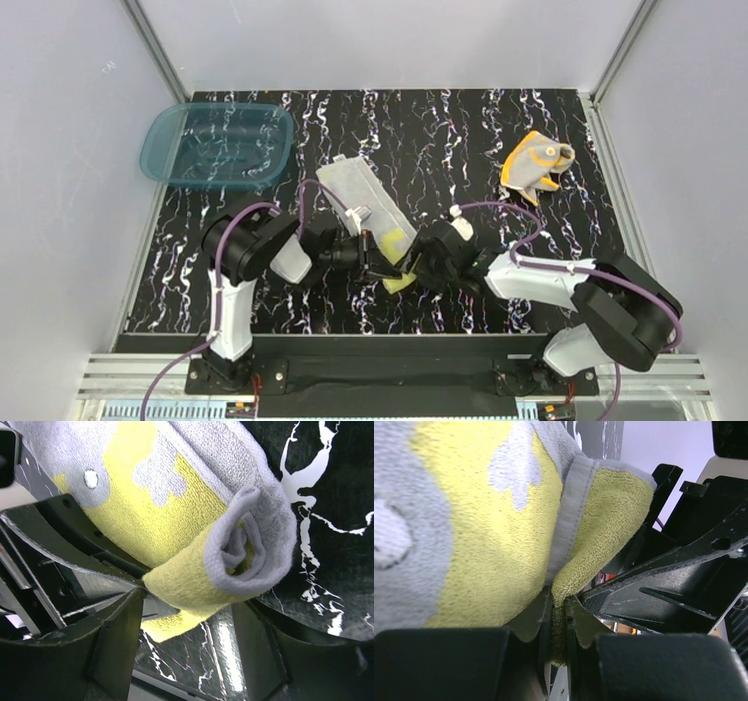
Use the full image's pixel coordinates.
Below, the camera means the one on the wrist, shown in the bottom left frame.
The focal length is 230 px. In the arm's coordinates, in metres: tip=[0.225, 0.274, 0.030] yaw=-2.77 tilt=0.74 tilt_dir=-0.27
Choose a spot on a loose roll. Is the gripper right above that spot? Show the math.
Loose roll: at (251, 549)
Going straight down, the gripper lands at: (203, 580)
Offset right in the picture ≈ 0.039 m
Offset up in the picture ≈ 0.039 m
Picture right, in the arm's axes = (cos(yaw), sin(yaw)) = (cos(-2.77), sin(-2.77)) = (-0.932, -0.363)
Picture up, in the arm's axes = (-sin(yaw), cos(yaw)) = (0.363, -0.932)
Move = offset right × picture right + offset up × picture up = 0.039 × (-0.932, -0.363) + 0.039 × (0.363, -0.932) = (-0.022, -0.051) m
Target = tip + move = (0.225, 0.274) + (-0.022, -0.051) = (0.203, 0.223) m
Distance to move = √((-0.022)² + (-0.051)²) = 0.056 m
Lined up (within 0.02 m)? 0.056 ≥ 0.02, so no
